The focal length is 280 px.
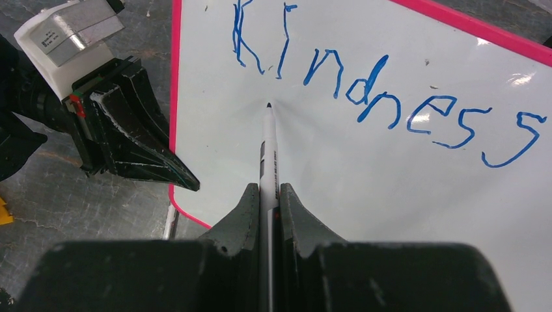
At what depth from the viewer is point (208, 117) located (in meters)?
0.23

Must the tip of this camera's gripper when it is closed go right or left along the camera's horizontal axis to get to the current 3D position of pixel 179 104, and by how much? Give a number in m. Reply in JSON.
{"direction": "left", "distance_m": 0.078}

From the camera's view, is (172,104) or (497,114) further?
(172,104)

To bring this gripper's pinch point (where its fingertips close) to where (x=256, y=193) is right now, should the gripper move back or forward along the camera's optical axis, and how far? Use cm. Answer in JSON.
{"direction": "back", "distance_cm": 3.4}

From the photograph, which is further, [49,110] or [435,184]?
[49,110]

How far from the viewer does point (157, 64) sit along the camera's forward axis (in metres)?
0.37

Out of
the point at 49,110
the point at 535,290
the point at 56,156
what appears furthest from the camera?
the point at 56,156

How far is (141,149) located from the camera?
256mm

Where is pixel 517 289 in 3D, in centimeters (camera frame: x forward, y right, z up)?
(20.5, 17.8, -9.7)

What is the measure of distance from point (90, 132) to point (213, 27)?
13.9cm

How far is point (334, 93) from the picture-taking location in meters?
0.17

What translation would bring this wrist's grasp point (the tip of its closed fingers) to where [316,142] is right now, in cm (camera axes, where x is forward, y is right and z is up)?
(5.0, 3.1, 2.7)

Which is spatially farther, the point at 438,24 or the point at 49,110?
the point at 49,110

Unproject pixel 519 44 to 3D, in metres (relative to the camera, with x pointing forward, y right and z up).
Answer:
(0.123, 0.108, 0.050)

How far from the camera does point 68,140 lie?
14.05 inches

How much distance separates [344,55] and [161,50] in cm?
29.9

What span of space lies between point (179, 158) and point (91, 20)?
13.4 centimetres

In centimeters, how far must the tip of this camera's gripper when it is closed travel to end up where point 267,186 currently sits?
2.6

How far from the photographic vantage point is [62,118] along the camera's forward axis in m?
0.23

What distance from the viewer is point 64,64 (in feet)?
0.65

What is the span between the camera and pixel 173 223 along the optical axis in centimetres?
33.9

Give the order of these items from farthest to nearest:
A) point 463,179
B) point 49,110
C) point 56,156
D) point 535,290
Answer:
point 56,156 > point 49,110 > point 535,290 > point 463,179

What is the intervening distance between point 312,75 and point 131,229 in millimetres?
298

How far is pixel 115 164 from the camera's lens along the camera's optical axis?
262 mm

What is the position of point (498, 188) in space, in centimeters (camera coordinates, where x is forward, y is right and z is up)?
(16.2, 13.0, -1.8)

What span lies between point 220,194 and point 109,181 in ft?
0.56

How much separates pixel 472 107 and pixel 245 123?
143 mm
